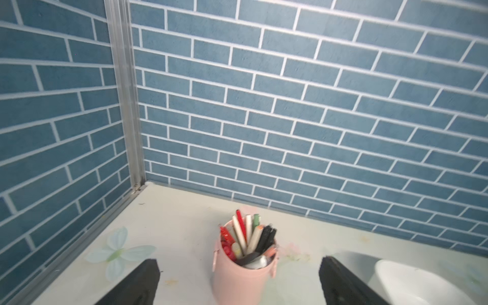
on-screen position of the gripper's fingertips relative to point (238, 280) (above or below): above
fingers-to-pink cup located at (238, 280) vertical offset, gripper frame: 164 millimetres down
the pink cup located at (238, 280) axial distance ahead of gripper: 87 millimetres
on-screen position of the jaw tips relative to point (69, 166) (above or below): below
